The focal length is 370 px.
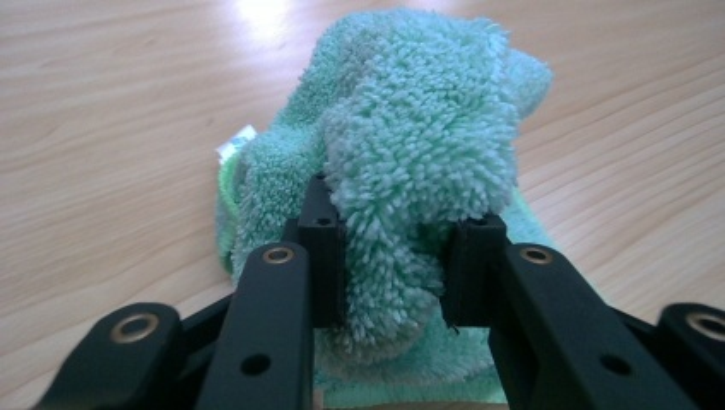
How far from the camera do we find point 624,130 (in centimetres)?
21.0

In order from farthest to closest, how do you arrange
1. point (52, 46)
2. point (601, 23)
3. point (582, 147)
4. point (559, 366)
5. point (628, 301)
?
point (601, 23), point (52, 46), point (582, 147), point (628, 301), point (559, 366)

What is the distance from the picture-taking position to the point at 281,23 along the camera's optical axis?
0.259 metres

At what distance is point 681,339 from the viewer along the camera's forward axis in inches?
2.19

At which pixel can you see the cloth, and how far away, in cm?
(419, 128), 8.5 cm

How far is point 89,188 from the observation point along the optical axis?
0.172 meters

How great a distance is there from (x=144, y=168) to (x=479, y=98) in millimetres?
164

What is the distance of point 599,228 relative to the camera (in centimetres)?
17.1

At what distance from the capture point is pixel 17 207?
0.542 feet

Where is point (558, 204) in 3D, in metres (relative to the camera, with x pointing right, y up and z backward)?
(0.094, 0.001, -0.178)

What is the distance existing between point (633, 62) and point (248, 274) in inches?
11.66

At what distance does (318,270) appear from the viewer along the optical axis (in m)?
0.081

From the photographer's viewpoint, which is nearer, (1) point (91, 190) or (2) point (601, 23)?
(1) point (91, 190)

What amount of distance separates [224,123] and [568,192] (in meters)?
0.181

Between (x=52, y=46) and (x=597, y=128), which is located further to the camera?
(x=52, y=46)

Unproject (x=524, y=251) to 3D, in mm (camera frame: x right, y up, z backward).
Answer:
(32, -9, -74)

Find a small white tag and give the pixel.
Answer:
(233,144)

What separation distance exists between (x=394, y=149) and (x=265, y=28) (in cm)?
21.7

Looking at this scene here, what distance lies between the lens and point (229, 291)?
14.7 cm
